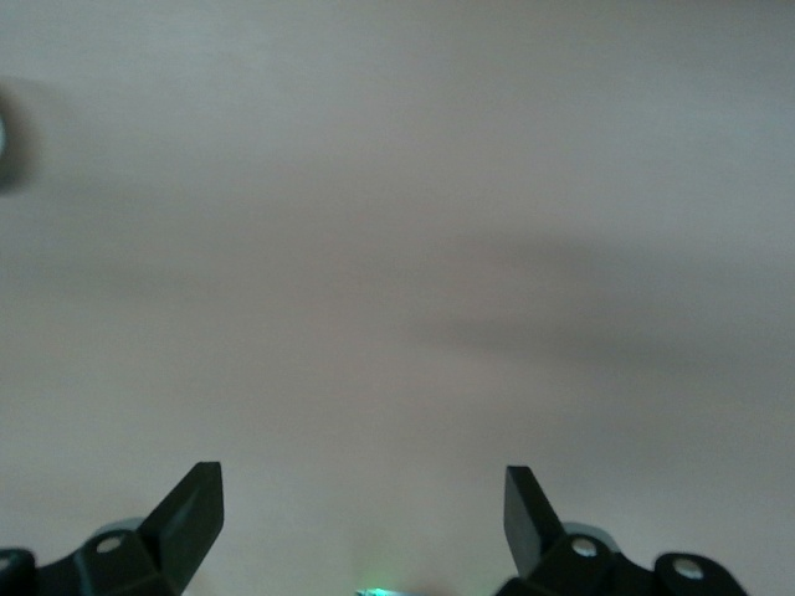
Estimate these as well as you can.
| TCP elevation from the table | 0.379 m |
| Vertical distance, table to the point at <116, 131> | 0.000 m |
